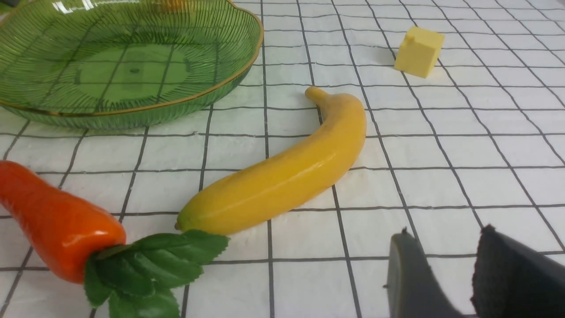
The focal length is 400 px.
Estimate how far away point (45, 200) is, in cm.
23.0
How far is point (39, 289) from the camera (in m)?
0.229
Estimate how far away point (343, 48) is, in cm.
45.5
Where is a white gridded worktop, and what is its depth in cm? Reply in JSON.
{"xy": [463, 146], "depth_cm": 33.8}
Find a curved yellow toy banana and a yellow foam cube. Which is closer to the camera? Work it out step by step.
Curved yellow toy banana: at (282, 172), depth ≈ 25.4 cm
Yellow foam cube: at (418, 50), depth ≈ 39.8 cm
Comparison: 25.4 < 39.8
Closer to the camera: curved yellow toy banana
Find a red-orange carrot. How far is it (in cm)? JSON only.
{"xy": [52, 225], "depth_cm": 21.2}
